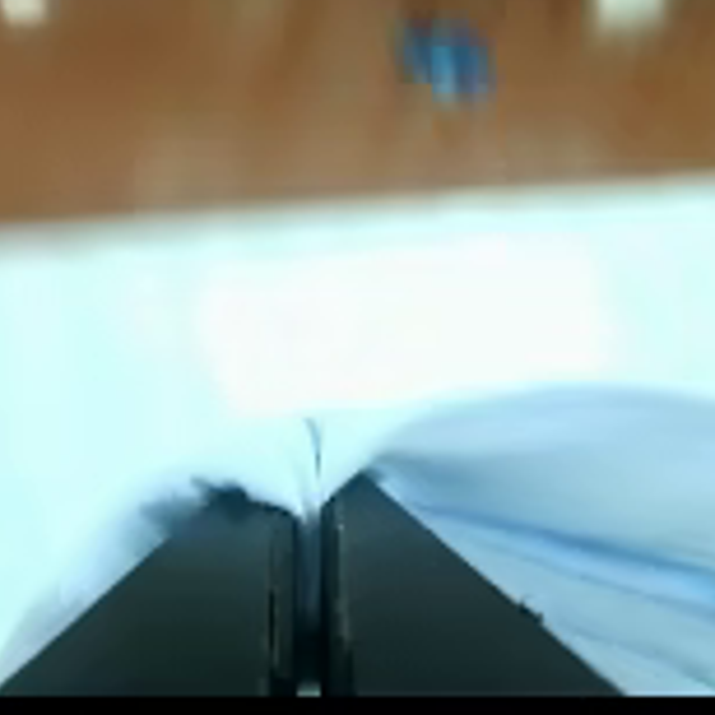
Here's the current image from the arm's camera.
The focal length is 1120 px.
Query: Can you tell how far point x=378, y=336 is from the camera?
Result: 85.1 cm
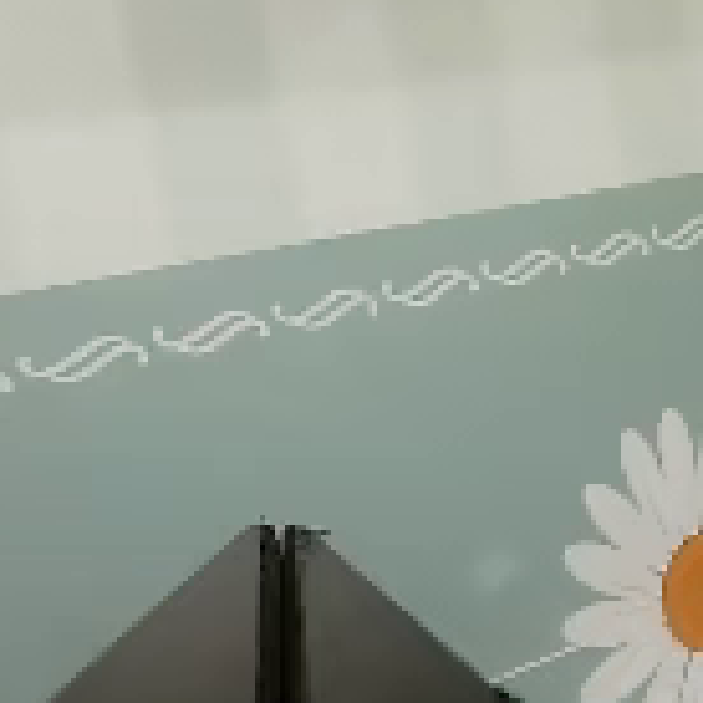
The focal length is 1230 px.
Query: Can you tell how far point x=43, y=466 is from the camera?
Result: 28.8 cm
